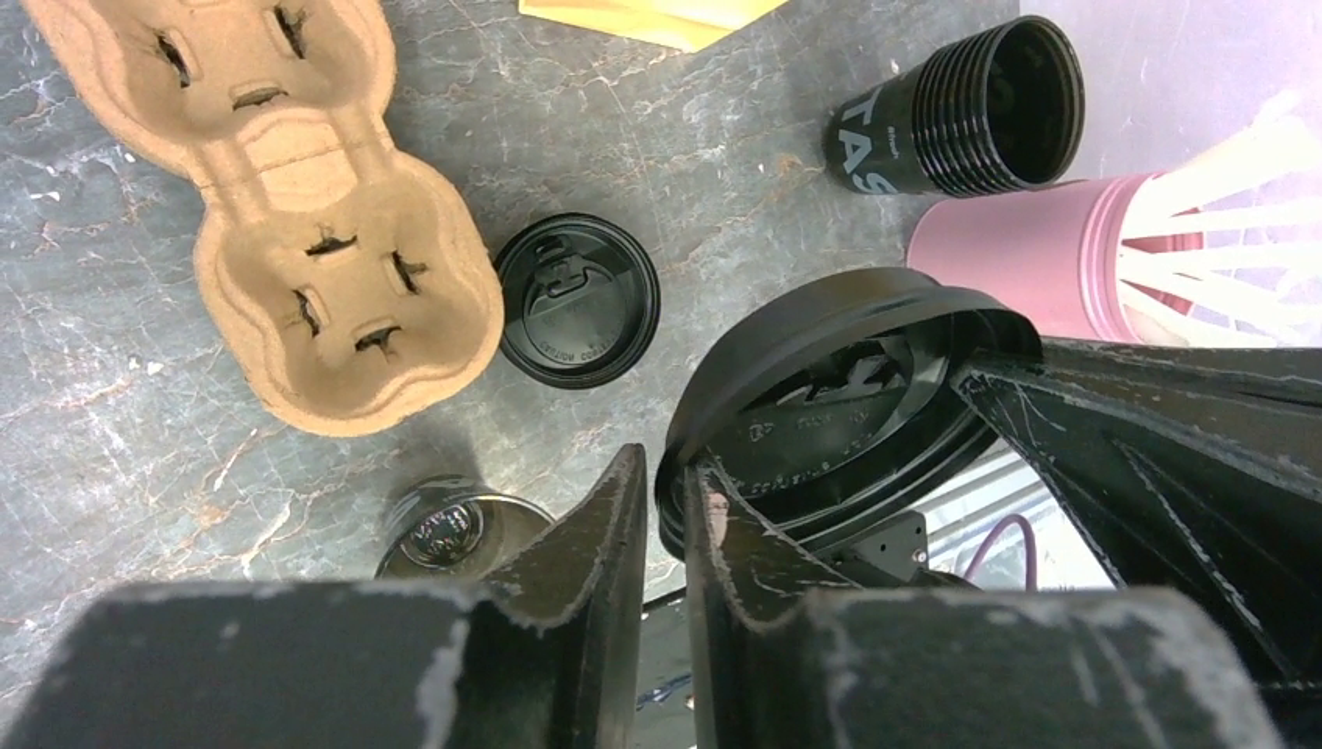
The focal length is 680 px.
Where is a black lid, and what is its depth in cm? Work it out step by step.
Position in the image: (576, 269)
Opposite edges: (577, 214), (577, 387)
Apparent size = 387 - 214 = 173 px
Real size ≈ 9.2 cm
Depth = focal length × real size / apparent size = 680 × 9.2 / 173 = 36.2 cm
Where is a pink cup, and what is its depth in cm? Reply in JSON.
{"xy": [1021, 245], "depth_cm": 43.9}
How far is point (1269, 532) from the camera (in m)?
0.116
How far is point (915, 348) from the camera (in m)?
0.159
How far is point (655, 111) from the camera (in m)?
0.406
